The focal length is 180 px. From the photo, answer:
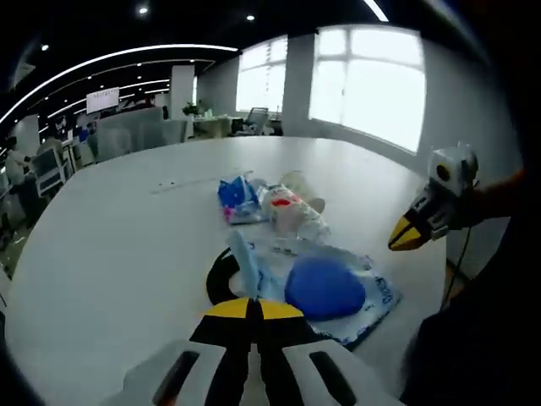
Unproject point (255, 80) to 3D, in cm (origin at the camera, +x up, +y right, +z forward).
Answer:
(278.5, -17.7, 301.7)

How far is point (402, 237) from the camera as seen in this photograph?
0.630 ft

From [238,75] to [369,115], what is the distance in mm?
3354

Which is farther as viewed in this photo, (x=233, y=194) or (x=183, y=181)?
(x=183, y=181)

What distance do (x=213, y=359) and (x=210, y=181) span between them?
40.4 centimetres

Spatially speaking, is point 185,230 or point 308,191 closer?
point 185,230

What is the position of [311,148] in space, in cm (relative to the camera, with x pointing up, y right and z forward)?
(28.4, 20.7, 73.1)

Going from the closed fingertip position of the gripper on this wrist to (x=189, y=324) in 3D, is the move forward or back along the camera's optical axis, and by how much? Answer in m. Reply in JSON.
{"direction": "forward", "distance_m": 0.024}

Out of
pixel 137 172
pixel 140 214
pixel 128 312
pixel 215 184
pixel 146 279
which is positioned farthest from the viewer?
pixel 137 172

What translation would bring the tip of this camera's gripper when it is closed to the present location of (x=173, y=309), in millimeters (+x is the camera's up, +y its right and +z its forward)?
(-56, -97, 35)

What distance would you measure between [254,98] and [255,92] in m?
0.146

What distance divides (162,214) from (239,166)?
269 millimetres

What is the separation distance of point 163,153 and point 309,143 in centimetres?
68.6

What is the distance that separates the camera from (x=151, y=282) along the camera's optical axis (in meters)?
0.184

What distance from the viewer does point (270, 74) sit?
2.620 metres

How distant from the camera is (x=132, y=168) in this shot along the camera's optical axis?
52.0 cm

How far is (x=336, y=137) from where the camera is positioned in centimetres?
209.7

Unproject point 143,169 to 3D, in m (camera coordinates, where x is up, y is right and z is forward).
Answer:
(0.150, -0.413, 0.500)

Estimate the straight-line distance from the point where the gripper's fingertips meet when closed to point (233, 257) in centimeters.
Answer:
10.3

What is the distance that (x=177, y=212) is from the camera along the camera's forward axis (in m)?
0.308

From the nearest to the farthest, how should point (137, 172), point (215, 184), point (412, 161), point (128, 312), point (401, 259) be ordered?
point (128, 312)
point (401, 259)
point (215, 184)
point (137, 172)
point (412, 161)

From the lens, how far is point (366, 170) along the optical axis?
22.23 inches

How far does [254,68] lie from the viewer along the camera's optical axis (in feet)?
9.518

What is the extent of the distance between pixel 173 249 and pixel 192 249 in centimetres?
3.0

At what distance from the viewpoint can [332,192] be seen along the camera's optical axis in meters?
0.393

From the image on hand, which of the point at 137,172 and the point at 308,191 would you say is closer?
the point at 308,191

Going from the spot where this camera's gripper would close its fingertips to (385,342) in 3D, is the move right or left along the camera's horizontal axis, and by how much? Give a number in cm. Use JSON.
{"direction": "right", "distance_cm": 13.5}
